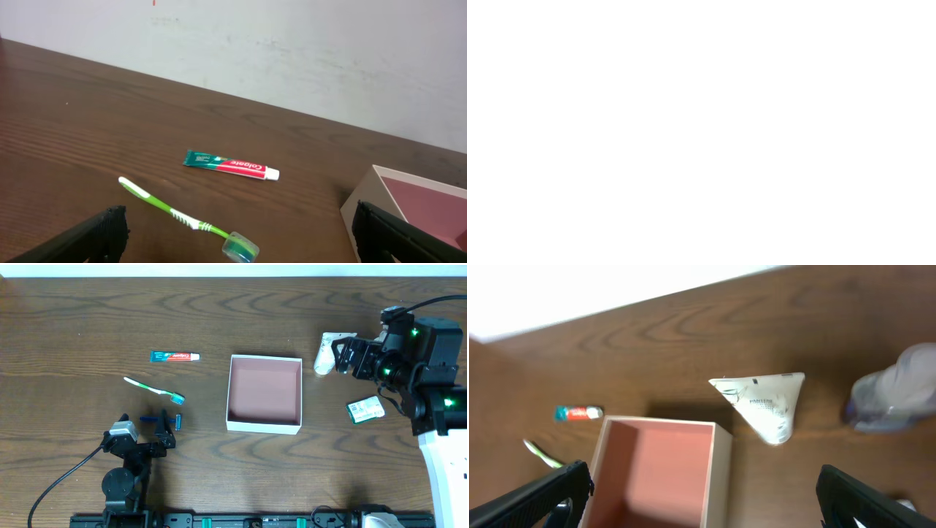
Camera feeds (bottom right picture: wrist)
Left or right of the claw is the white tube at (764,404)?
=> right
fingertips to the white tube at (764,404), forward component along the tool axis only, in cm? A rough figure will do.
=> 13 centimetres
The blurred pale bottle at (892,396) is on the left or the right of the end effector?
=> right
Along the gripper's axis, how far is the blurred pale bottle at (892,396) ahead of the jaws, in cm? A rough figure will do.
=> 13 centimetres
